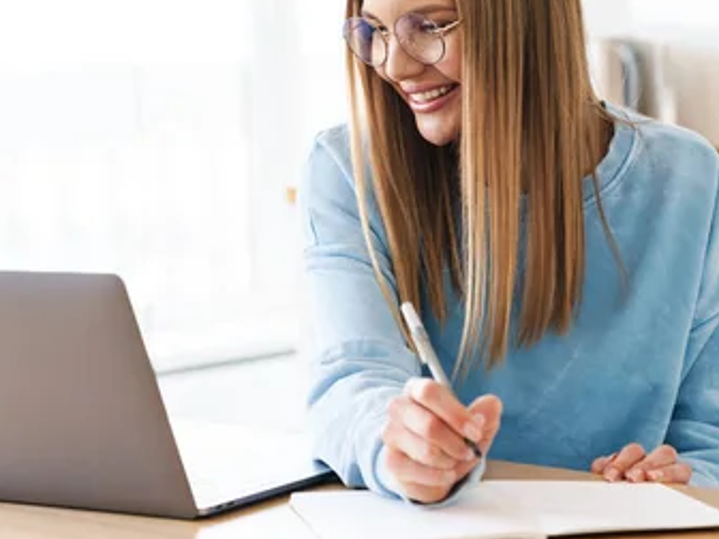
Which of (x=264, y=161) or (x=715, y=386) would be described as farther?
(x=264, y=161)

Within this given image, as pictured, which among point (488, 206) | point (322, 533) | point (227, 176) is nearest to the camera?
point (322, 533)

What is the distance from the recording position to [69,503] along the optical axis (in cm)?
150

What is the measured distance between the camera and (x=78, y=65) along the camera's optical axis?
3.78m

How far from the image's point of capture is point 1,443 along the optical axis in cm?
152

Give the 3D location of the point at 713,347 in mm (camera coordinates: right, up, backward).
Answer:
(359, -79, -1782)

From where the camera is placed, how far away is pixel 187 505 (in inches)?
56.7

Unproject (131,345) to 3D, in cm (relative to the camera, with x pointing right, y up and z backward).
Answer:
(-18, -6, -140)

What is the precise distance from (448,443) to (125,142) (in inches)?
104

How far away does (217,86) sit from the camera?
4.16m

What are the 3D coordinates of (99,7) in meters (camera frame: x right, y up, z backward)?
(-0.58, 0.58, -3.82)

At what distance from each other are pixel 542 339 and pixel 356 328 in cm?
21

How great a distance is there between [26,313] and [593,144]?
2.13ft

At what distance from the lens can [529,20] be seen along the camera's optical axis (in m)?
1.72

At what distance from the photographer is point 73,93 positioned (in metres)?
3.78

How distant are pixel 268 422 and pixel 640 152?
94.9 inches

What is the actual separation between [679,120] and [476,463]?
252 centimetres

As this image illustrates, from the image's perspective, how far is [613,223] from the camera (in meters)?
1.78

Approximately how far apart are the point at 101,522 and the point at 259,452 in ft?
0.86

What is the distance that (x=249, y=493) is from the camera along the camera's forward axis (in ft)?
4.89

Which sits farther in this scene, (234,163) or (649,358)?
(234,163)

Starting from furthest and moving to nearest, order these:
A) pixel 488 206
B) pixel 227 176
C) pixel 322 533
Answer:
pixel 227 176 > pixel 488 206 > pixel 322 533

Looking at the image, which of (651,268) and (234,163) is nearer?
(651,268)
